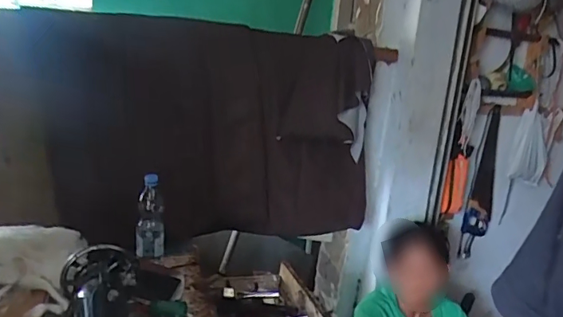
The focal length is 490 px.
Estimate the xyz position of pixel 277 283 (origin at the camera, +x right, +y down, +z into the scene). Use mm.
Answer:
(-10, 348, 1359)

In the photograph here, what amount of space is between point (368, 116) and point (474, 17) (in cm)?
51.0

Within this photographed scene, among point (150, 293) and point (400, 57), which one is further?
point (400, 57)

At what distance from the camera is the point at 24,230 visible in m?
0.944

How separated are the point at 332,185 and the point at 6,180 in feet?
3.131

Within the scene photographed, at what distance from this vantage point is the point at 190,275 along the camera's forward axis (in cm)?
119.4

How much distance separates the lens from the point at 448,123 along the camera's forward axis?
5.362 ft

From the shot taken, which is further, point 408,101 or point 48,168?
point 408,101

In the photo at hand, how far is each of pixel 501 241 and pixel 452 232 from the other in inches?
9.59

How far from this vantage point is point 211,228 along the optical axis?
4.948 feet

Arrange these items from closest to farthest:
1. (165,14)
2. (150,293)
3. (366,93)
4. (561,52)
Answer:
(150,293), (165,14), (366,93), (561,52)

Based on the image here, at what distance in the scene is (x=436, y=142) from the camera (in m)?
1.606

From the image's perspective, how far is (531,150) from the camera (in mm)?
1827

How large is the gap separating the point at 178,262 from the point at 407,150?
0.818m

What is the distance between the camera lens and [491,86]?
1732 mm

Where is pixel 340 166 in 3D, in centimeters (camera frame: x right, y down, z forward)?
(18.7, 2.4, 153.1)

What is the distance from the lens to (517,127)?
180.1cm

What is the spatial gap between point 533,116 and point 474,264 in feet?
1.958

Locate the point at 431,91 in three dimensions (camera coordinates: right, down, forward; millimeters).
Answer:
(489, -219, 1586)

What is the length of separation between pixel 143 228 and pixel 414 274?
0.800 meters

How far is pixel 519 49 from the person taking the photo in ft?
5.751

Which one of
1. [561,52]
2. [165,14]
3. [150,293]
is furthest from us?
[561,52]

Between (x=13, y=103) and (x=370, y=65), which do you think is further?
(x=370, y=65)
